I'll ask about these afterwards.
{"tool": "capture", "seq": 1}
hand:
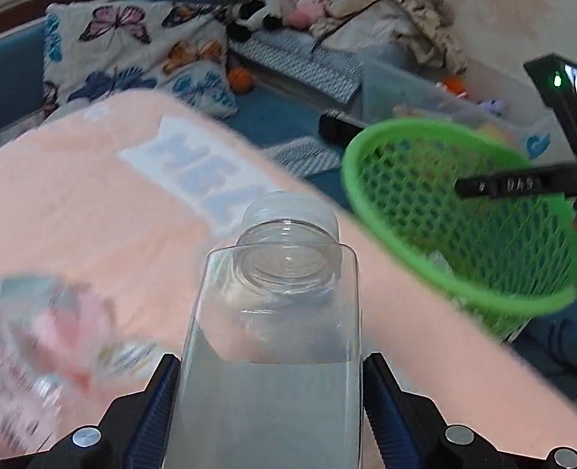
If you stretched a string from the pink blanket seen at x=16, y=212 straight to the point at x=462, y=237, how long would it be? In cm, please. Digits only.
54.1
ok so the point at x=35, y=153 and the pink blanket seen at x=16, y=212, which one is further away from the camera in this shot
point at x=35, y=153
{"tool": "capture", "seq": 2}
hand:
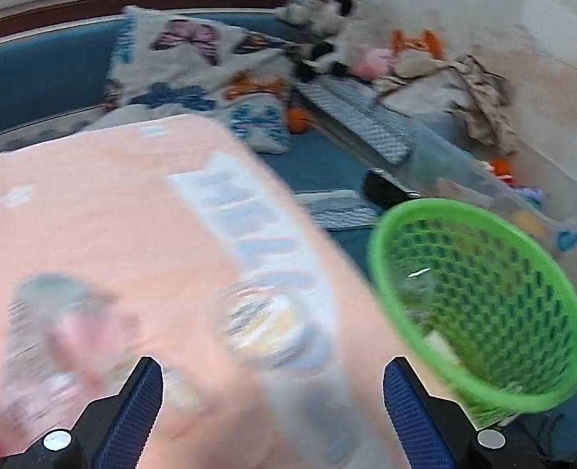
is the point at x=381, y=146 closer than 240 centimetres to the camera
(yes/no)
Yes.
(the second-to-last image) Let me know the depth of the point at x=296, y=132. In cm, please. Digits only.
102.1
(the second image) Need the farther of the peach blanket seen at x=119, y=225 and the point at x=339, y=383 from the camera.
peach blanket seen at x=119, y=225
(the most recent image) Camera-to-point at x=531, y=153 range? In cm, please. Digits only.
86.4
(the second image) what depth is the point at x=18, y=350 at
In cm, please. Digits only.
19.9
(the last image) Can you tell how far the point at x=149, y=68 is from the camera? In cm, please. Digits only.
102.1
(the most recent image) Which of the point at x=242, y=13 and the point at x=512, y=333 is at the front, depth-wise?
point at x=512, y=333
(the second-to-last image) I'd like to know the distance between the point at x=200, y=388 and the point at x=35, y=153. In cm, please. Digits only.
43.9
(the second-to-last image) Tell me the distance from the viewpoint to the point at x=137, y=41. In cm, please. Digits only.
98.3
